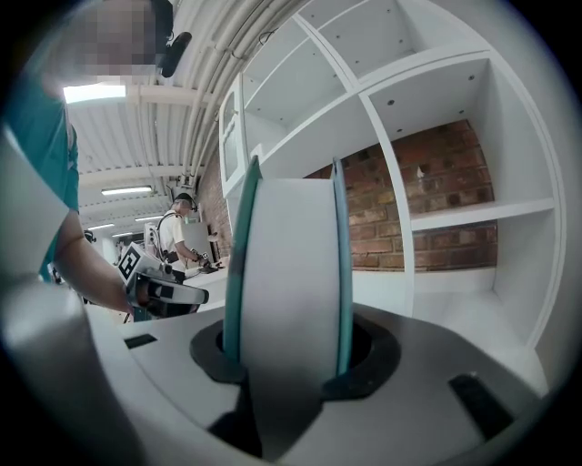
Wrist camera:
measured depth of the point at (366, 137): 33 cm
the point at (232, 123) to the point at (402, 277) dist: 91 cm
the point at (193, 191) z-depth: 314 cm
estimated depth of the point at (232, 123): 51 cm
